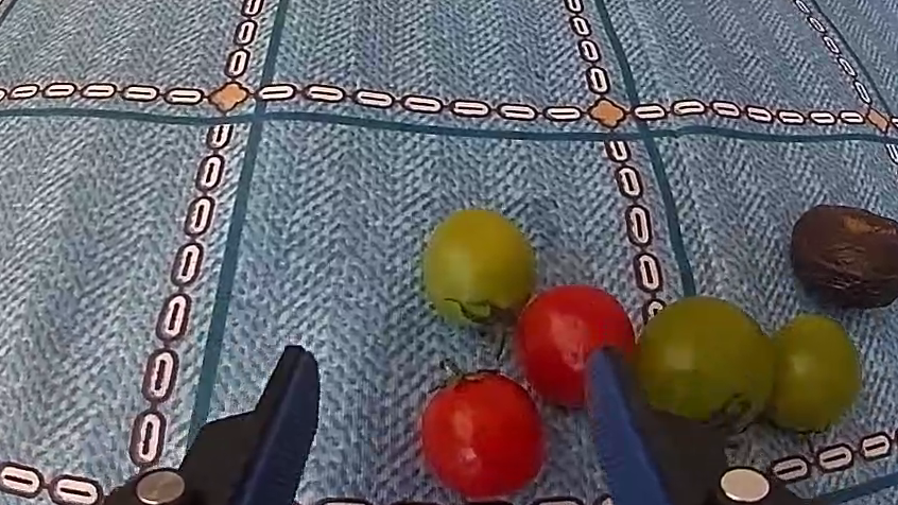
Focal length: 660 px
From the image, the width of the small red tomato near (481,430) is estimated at 25 mm.
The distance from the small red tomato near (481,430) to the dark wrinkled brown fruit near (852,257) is 119 mm.
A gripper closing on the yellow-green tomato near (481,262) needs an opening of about 27 mm.
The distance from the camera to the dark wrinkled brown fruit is 161 mm.
